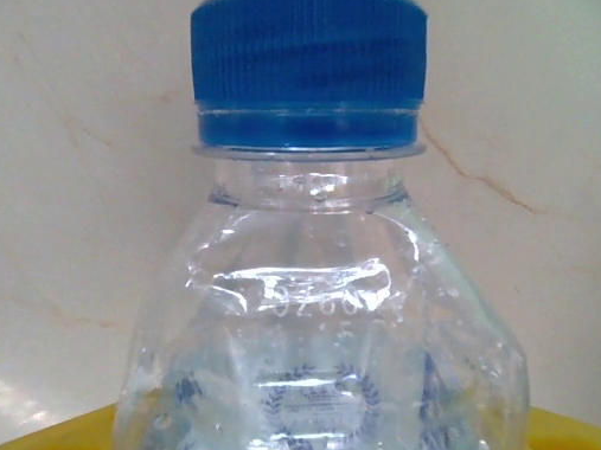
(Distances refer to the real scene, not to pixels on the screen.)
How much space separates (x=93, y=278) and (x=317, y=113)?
7.9 centimetres

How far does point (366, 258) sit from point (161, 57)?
0.246 feet

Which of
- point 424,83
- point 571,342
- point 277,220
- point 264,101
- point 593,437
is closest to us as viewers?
point 593,437

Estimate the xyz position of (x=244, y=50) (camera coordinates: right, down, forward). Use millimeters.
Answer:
(-10, -33, 89)

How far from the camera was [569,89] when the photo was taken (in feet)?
0.51

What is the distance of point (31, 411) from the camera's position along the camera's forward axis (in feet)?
0.42

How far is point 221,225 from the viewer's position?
12.8cm

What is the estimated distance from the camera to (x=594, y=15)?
6.03 inches

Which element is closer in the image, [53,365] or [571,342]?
[53,365]

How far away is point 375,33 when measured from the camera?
89 mm

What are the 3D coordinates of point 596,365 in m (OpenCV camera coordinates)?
(0.119, 0.056, 0.181)

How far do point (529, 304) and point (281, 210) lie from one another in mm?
105

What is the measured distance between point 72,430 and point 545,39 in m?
0.17

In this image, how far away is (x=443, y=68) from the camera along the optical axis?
14.3cm

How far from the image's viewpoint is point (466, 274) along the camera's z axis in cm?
15.8

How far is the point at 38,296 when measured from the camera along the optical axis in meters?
0.12

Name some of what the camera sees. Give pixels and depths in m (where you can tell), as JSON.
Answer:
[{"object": "clear plastic bottle", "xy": [308, 349]}, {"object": "blue cap", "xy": [306, 68], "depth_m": 0.087}]

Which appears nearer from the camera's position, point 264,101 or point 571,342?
point 264,101
